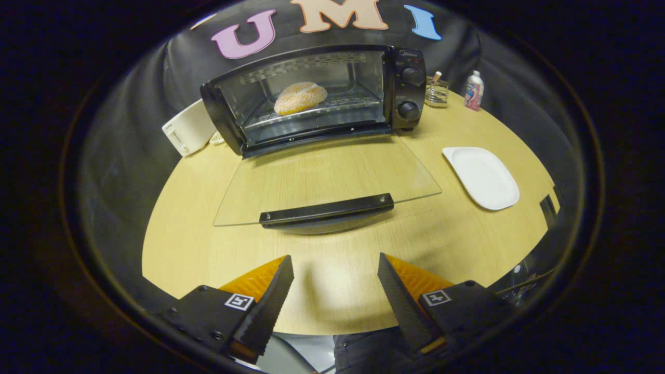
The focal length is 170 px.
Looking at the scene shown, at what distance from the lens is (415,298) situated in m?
0.07

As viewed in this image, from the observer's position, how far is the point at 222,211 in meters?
0.22

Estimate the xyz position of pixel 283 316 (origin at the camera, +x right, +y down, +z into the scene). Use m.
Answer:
(-0.057, 0.152, 0.130)

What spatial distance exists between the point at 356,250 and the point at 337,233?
3.1 cm

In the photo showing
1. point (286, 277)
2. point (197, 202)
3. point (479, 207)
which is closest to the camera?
point (286, 277)

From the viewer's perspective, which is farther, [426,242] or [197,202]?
[197,202]

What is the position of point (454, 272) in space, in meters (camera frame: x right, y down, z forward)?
(0.128, 0.098, 0.132)

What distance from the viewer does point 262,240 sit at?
0.19 meters

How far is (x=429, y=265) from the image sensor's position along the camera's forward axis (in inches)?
5.72

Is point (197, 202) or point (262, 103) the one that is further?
point (262, 103)

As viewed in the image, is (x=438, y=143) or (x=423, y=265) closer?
(x=423, y=265)

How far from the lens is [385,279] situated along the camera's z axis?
0.375ft

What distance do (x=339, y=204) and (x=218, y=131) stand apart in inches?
8.96

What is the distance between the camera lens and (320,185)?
232mm

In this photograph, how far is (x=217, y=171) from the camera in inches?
11.25

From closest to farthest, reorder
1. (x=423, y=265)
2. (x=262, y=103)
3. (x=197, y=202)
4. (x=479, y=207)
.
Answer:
1. (x=423, y=265)
2. (x=479, y=207)
3. (x=197, y=202)
4. (x=262, y=103)

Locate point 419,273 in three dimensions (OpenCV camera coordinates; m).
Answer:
(0.060, 0.066, 0.099)

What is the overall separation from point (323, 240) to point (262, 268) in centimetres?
8.5

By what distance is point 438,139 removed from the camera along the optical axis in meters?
0.27

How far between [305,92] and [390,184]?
19.4cm

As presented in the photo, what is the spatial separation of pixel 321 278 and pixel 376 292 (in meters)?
0.06

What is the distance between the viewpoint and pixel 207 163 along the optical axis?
1.026 ft

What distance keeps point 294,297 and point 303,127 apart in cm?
27.8
